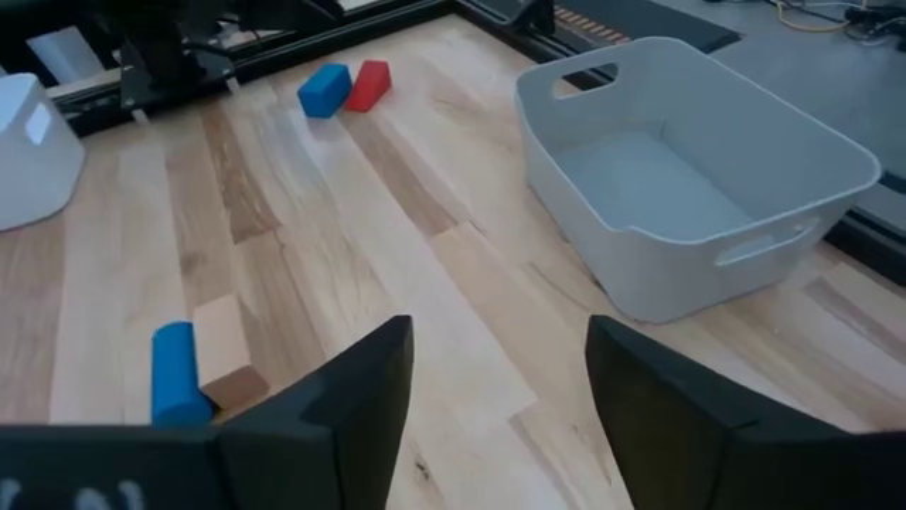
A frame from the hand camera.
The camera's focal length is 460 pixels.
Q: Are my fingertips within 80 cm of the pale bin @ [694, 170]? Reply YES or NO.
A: YES
